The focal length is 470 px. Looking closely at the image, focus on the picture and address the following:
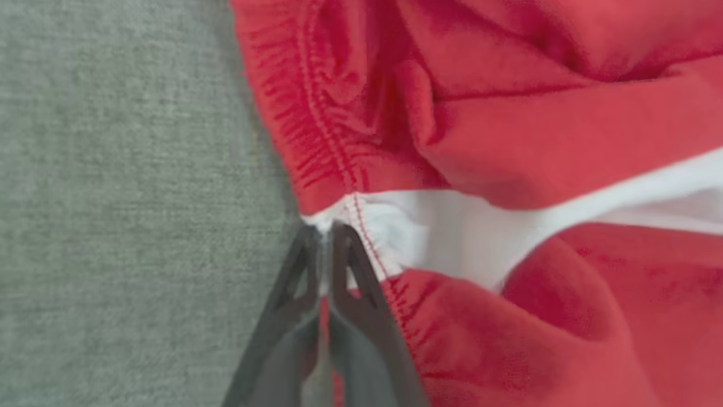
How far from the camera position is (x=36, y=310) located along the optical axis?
0.243 ft

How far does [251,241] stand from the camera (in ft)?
0.29

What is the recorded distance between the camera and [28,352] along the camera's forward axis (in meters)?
0.07

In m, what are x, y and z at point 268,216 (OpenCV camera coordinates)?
(-0.018, 0.002, 0.091)

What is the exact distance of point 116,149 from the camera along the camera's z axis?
0.260 ft

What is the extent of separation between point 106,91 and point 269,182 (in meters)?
0.03

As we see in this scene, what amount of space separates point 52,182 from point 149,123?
0.02 metres

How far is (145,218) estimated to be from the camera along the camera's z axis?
8.1 centimetres

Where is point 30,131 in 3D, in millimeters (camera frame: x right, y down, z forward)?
(-56, -12, 73)

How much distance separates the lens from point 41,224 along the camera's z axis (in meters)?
0.07

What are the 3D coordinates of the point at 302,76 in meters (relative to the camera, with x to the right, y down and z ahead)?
(-0.012, -0.025, 0.091)

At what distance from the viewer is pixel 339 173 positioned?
0.319 ft

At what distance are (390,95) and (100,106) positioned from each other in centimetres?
5.7

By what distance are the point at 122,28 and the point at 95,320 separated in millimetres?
53

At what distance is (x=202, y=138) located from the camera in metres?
0.09

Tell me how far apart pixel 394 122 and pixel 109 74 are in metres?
0.06

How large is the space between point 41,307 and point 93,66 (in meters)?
0.04

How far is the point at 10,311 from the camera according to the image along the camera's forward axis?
0.238ft
